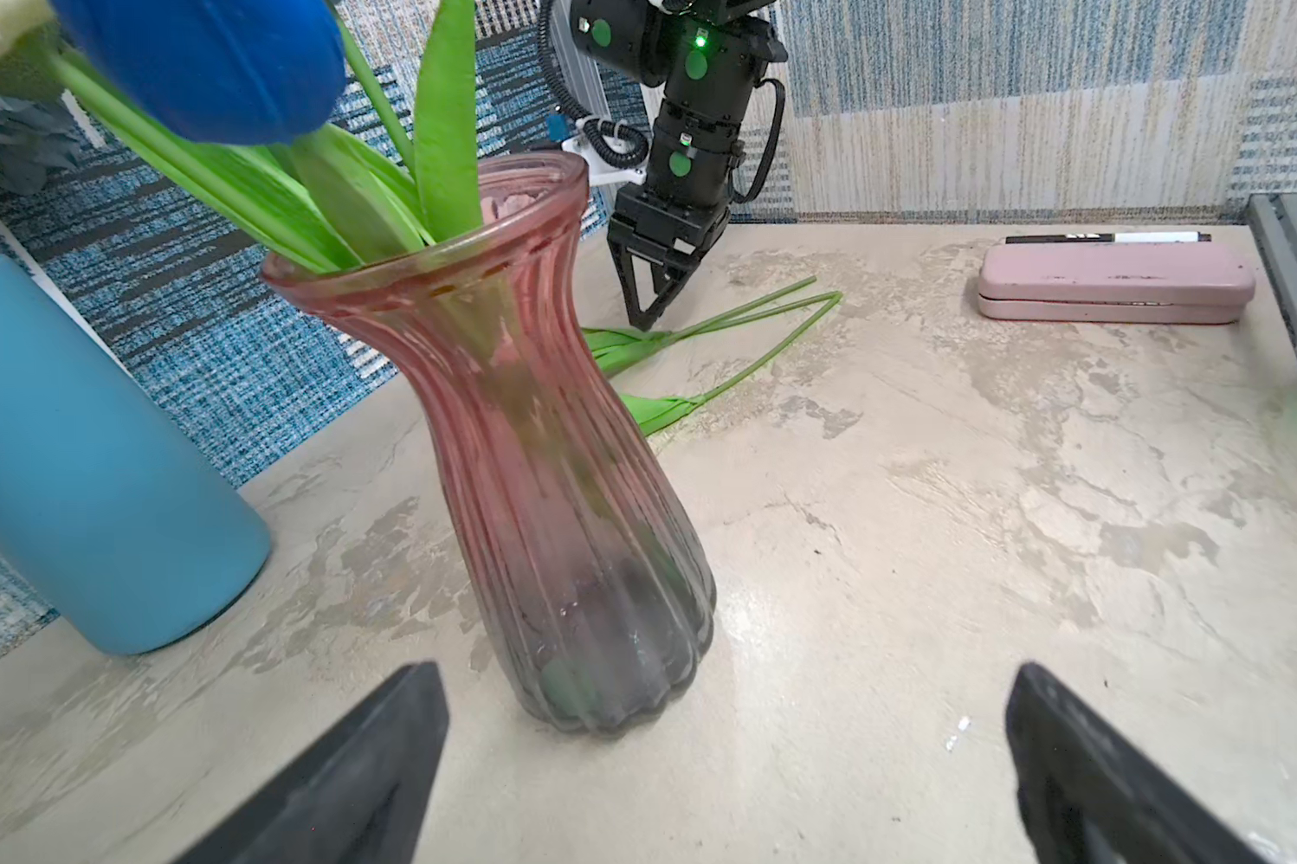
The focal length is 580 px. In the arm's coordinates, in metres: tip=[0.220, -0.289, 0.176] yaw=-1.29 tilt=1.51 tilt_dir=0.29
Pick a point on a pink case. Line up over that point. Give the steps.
Pink case: at (1116, 284)
Where the gripper would land: below the picture
Offset right in the picture ≈ 0.265 m
Offset up in the picture ≈ 0.322 m
Picture right, in the arm's axes = (cos(yaw), sin(yaw)) = (cos(-1.29), sin(-1.29)) = (0.277, -0.961)
Picture up, in the arm's axes = (-sin(yaw), cos(yaw)) = (0.961, 0.277)
Move = offset right × picture right + offset up × picture up = 0.265 × (0.277, -0.961) + 0.322 × (0.961, 0.277) = (0.383, -0.165) m
Goal = tip + move = (0.220, -0.289) + (0.383, -0.165) = (0.603, -0.454) m
Length of the move = √(0.383² + (-0.165)²) = 0.417 m
Lined up to begin with (within 0.02 m)? 0.417 ≥ 0.02, so no
